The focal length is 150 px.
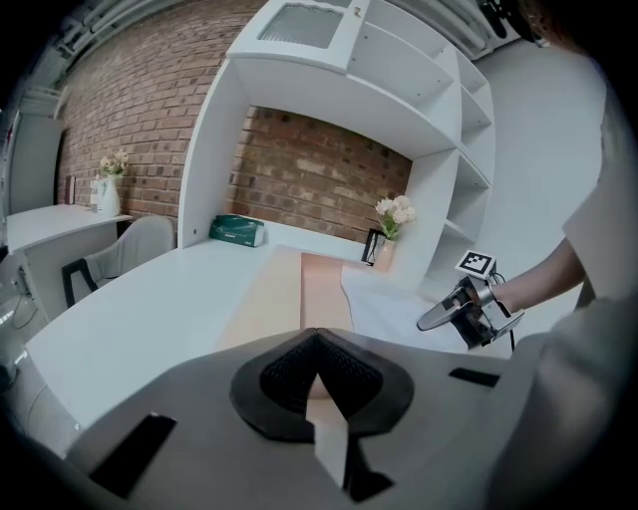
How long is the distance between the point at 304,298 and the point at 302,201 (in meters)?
0.45

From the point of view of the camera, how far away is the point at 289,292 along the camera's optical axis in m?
0.16

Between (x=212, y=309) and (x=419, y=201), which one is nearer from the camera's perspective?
(x=212, y=309)

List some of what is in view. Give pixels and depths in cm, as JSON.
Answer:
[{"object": "peach folder", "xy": [321, 290], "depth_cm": 30.8}]

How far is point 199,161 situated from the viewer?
27.6cm

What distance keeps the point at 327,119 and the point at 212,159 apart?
411 mm

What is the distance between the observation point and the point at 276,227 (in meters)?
0.54

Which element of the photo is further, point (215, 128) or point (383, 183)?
point (383, 183)

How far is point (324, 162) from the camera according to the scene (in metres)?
0.56

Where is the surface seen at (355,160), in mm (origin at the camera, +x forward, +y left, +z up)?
(572, -168, 407)

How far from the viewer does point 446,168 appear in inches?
14.39

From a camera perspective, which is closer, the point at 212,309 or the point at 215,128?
the point at 212,309

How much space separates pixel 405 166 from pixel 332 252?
21.77 inches

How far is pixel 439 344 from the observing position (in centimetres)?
18.0

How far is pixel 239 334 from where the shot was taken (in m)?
0.10

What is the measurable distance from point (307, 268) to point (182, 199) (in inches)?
13.31

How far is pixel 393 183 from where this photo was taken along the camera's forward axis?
624 millimetres

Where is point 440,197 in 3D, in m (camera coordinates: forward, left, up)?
(0.393, -0.405, 0.190)
